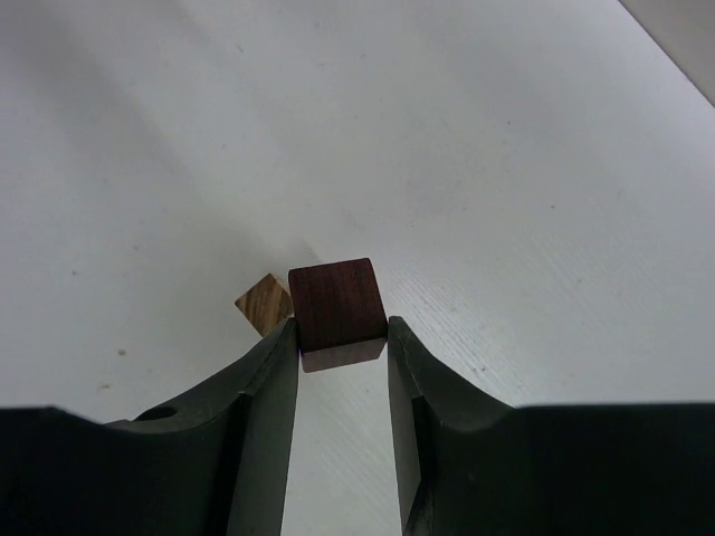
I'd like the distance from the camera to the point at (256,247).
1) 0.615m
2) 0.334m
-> 2
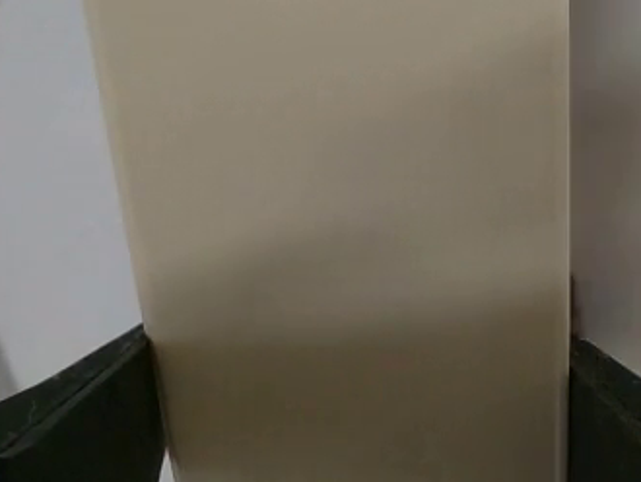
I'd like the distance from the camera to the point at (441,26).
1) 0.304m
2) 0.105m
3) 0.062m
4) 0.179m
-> 2
